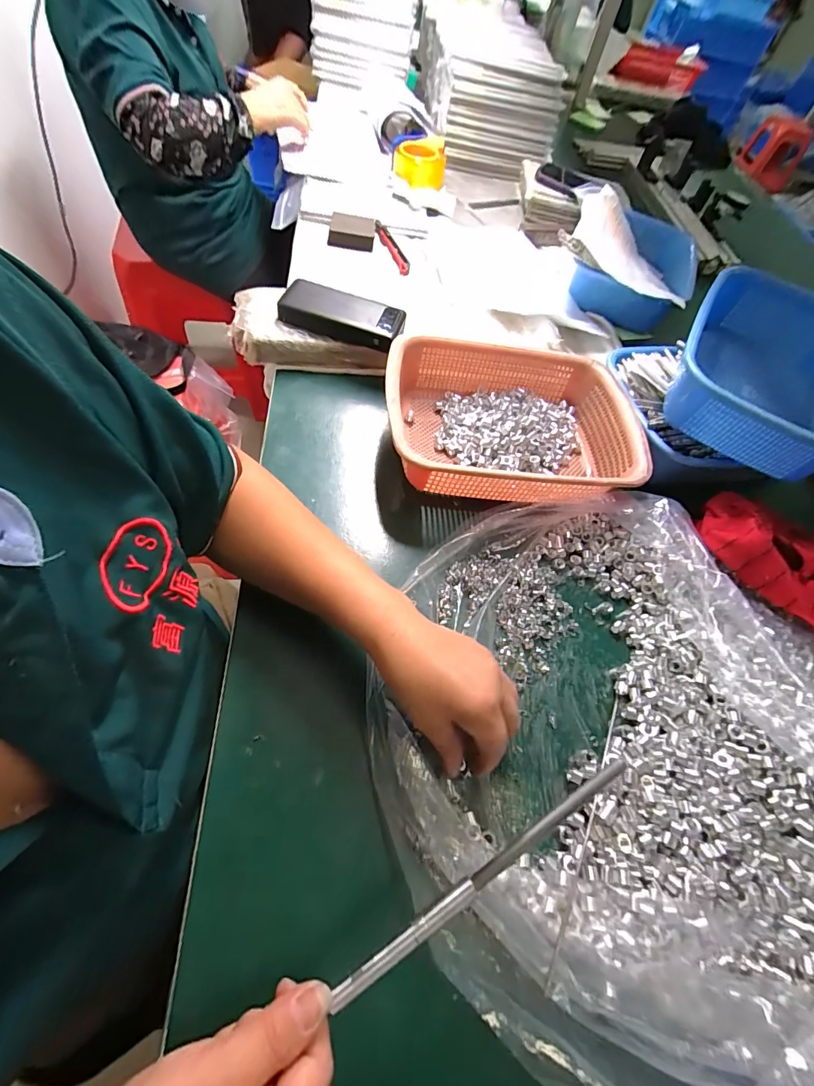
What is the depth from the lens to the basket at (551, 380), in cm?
50.0
